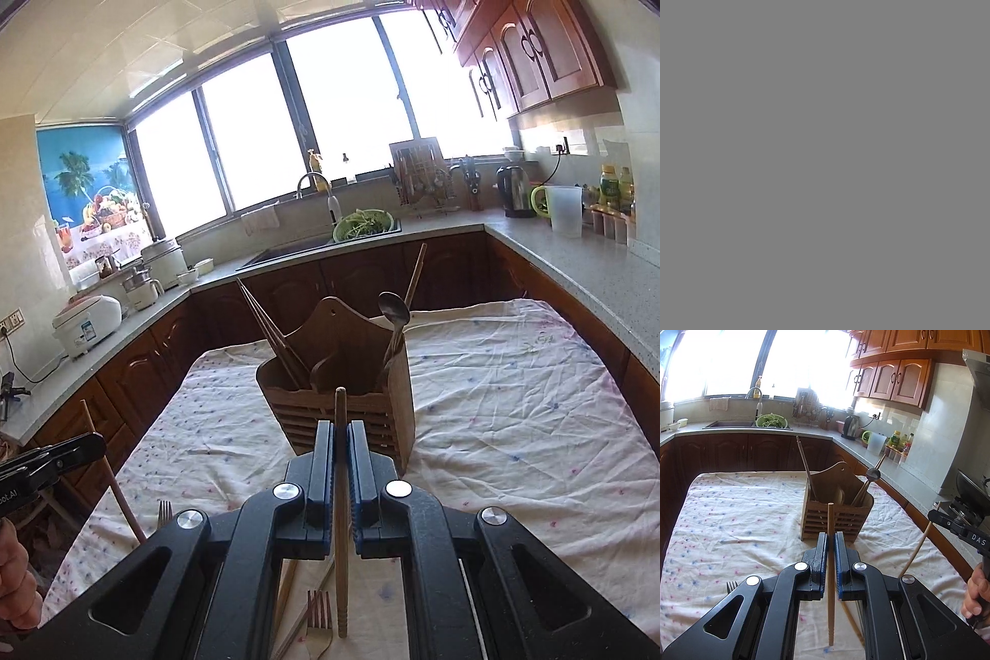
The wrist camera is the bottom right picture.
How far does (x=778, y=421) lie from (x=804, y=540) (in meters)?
1.306

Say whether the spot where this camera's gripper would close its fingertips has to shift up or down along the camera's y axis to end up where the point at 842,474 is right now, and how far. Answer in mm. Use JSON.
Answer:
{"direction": "up", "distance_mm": 82}

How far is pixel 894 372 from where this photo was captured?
2.907 ft

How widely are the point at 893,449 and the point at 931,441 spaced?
0.350m

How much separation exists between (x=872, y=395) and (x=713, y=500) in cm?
144.1

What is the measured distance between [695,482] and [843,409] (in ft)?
6.180

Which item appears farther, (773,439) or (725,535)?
(773,439)

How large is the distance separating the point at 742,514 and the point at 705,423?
4.599 ft

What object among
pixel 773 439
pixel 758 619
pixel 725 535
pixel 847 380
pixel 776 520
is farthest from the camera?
pixel 847 380

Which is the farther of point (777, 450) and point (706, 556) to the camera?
point (777, 450)

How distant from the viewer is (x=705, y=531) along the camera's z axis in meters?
0.294

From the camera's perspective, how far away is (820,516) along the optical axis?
0.335 meters

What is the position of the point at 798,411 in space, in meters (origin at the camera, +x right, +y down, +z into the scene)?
(-0.273, -0.846, 1.419)

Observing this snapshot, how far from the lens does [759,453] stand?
117.5cm

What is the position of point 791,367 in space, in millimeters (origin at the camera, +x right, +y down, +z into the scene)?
(-415, -1519, 1376)

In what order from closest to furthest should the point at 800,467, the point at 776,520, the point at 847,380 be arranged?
the point at 776,520 → the point at 800,467 → the point at 847,380

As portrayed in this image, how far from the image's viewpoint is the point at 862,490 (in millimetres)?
368

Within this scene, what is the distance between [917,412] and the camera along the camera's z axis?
97.2cm

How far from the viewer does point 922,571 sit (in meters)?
0.337

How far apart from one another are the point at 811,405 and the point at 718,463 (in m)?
1.065

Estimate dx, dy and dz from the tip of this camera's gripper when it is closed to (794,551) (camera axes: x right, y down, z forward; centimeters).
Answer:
(-7.3, 9.0, 19.8)

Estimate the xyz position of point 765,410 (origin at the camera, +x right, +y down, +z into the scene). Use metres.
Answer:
(-0.636, -0.901, 1.412)

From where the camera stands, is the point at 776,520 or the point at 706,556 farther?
the point at 776,520

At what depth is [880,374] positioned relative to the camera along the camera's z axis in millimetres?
1043

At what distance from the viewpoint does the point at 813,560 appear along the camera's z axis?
3.27 inches

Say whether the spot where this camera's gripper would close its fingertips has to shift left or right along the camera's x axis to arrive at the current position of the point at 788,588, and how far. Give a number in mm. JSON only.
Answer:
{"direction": "left", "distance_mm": 19}

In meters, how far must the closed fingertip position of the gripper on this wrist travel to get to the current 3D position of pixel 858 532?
0.266
